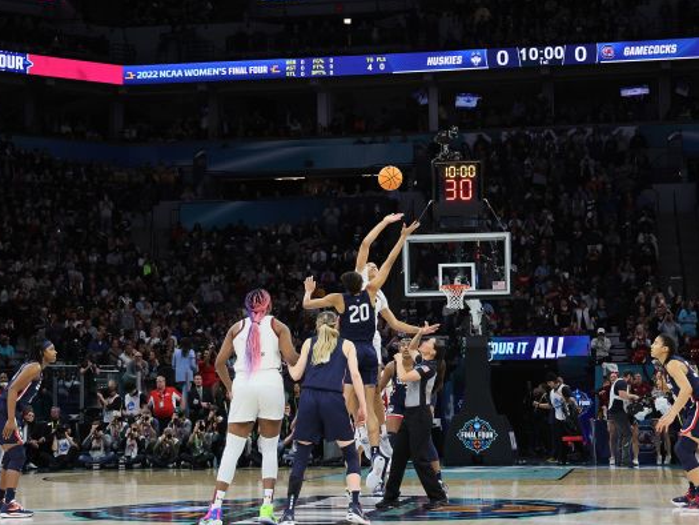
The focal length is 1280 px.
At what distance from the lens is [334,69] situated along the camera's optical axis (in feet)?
149

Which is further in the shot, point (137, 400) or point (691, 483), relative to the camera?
point (137, 400)

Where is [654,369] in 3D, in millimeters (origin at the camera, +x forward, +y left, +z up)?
(26826, -6327, -2224)

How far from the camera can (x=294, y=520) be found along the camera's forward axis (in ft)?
44.4

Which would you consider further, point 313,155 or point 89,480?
point 313,155

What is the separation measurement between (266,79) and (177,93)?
148 inches

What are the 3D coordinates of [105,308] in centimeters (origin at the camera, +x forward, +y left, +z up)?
(3549, 676, -127)

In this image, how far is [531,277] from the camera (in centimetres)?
3579

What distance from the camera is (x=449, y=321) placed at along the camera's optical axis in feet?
99.3

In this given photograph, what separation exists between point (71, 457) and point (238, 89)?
2261cm

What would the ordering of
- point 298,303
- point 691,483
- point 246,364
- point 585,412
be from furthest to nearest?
point 298,303
point 585,412
point 691,483
point 246,364

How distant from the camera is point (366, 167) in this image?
44782mm

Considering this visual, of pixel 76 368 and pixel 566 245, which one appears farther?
pixel 566 245

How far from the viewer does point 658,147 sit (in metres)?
43.0

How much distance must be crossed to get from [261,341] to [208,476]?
452 inches

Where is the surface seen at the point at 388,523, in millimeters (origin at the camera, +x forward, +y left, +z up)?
(13229, -396, -2675)

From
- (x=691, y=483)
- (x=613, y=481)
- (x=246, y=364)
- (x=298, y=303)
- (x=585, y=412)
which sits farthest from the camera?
(x=298, y=303)

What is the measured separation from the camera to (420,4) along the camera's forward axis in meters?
47.6

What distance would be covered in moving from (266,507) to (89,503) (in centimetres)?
521

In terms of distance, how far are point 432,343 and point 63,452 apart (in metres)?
14.5

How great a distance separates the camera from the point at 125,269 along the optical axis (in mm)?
38920

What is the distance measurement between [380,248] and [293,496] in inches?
1006

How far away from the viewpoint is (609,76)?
46111 mm
